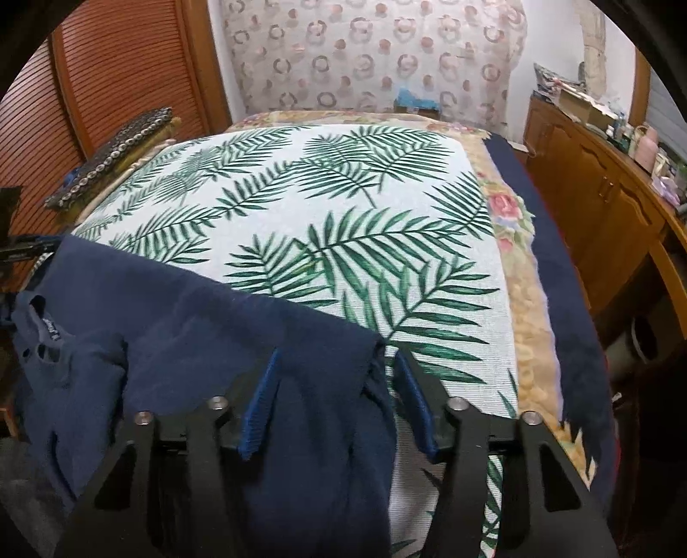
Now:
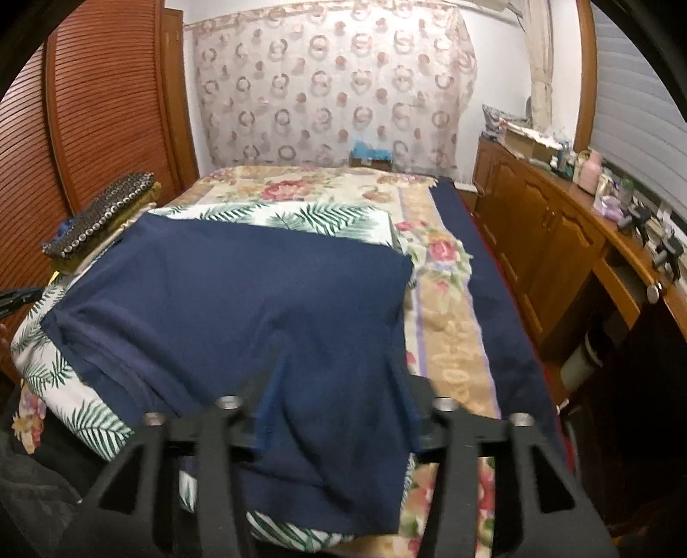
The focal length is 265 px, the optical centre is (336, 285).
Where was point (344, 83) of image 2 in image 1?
[386, 30]
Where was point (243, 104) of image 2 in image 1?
[277, 51]
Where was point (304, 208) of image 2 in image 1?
[355, 130]
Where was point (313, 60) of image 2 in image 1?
[351, 7]
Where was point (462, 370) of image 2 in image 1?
[528, 346]
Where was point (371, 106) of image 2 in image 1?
[416, 55]
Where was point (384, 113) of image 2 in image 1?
[430, 62]
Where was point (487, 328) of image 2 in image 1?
[554, 298]
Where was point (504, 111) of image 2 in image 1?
[556, 72]
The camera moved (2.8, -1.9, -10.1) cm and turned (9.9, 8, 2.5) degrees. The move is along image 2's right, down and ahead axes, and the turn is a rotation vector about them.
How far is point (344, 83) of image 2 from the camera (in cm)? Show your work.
In image 1: (386, 30)
Lens distortion: too large to triangulate
Depth by eye ≈ 160.0 cm
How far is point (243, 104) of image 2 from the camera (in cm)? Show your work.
In image 1: (277, 51)
Lens distortion: too large to triangulate
Depth by eye ≈ 174.1 cm
